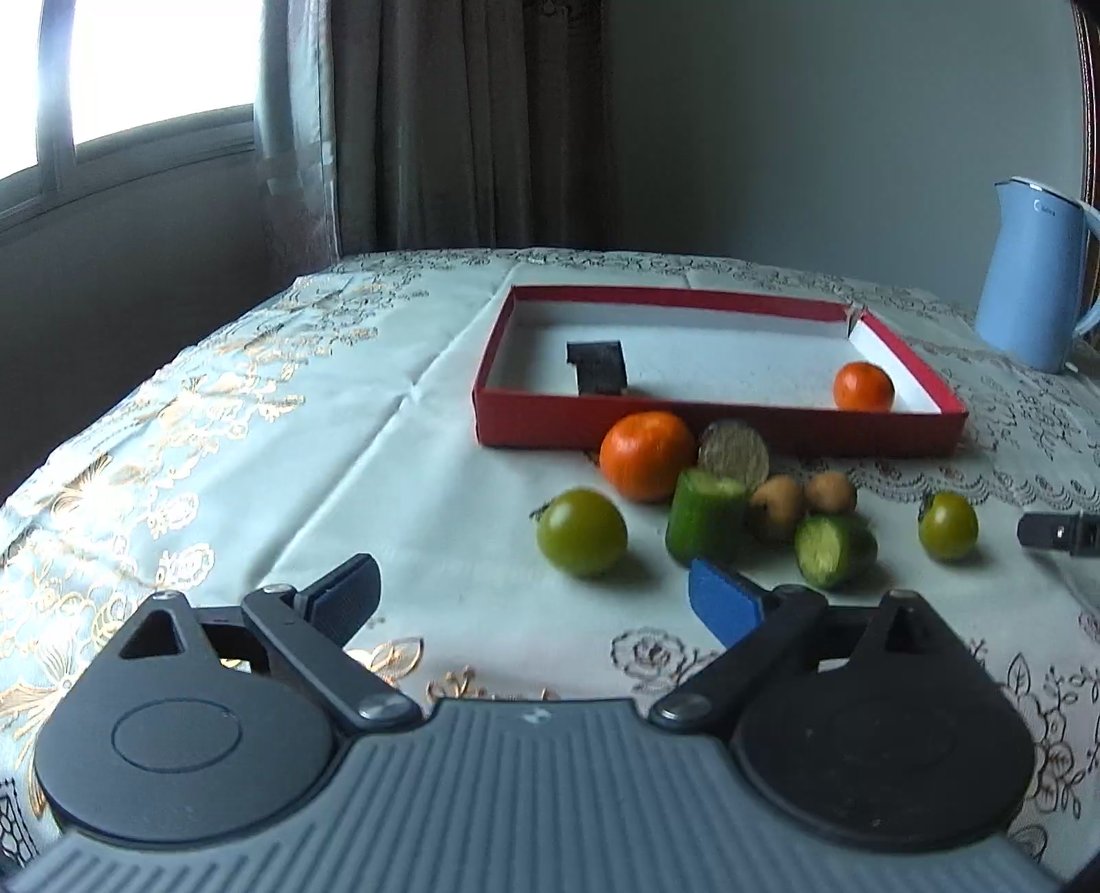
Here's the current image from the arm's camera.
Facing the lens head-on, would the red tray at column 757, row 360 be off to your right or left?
Left

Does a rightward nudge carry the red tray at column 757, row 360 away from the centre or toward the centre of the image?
Away from the centre

